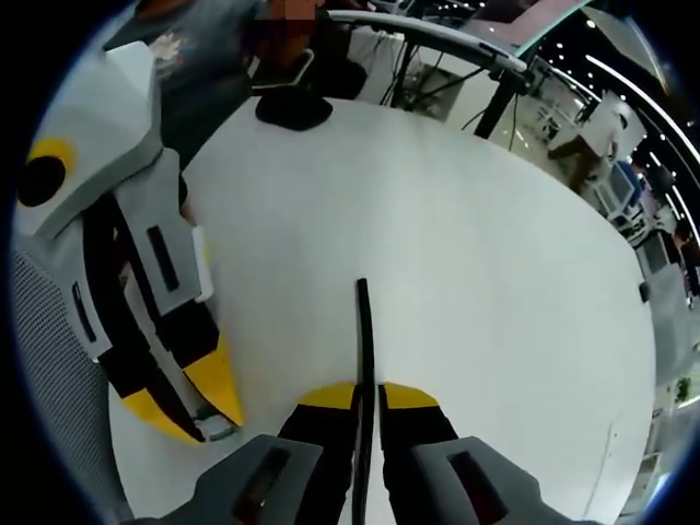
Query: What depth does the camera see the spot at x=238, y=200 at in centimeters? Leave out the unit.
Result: 16.7
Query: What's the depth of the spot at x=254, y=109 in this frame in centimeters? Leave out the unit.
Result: 22.4
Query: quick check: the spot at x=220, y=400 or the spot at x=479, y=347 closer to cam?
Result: spot at x=220, y=400
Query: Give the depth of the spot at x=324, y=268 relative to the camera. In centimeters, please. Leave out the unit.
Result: 15.6
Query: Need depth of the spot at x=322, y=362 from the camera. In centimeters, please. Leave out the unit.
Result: 13.0
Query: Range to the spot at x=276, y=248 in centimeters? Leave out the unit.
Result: 15.5
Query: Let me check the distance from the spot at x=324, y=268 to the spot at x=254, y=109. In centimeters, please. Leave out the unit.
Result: 24.8
